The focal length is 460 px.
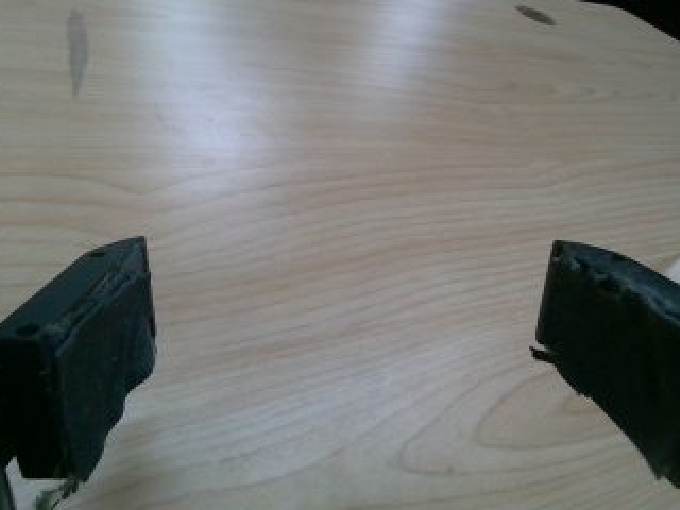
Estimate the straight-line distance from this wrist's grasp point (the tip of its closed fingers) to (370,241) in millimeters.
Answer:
78

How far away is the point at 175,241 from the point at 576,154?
0.264m

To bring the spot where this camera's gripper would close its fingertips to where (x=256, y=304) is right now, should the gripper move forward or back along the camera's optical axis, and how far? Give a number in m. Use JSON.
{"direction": "forward", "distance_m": 0.038}

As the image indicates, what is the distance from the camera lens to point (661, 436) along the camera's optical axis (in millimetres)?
72

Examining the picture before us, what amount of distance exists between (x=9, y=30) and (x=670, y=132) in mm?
459

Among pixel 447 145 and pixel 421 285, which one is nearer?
pixel 421 285

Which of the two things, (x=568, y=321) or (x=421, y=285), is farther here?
(x=421, y=285)

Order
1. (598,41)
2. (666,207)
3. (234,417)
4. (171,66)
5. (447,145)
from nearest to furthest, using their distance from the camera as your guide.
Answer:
(234,417), (171,66), (447,145), (666,207), (598,41)

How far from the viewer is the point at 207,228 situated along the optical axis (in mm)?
166

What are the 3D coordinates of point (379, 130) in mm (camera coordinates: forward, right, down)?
(253, 21, -67)

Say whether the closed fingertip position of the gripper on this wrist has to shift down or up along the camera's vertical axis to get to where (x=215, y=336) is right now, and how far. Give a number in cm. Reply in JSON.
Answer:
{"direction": "down", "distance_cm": 2.3}

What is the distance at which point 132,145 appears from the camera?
0.605 feet

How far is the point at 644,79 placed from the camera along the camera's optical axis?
0.475 meters

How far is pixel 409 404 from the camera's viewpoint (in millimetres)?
144

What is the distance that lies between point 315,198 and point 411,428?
0.101 meters

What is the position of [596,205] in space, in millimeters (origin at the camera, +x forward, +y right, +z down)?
(268, 141, -28)

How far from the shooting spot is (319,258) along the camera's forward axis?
17.4cm

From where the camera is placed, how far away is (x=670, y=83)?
1.620 feet

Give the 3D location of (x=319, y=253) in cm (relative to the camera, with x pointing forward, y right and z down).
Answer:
(17.5, -0.8, 0.0)

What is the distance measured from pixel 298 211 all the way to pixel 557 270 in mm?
114

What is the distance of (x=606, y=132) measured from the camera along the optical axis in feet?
1.143

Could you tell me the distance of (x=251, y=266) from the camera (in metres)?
0.161

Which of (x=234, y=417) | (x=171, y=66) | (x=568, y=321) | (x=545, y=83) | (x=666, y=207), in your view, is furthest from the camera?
(x=545, y=83)

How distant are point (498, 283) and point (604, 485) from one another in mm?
78

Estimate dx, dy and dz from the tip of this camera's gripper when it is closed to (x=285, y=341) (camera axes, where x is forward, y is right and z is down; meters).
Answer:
(0.033, -0.017, 0.025)

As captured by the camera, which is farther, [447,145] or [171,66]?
[447,145]
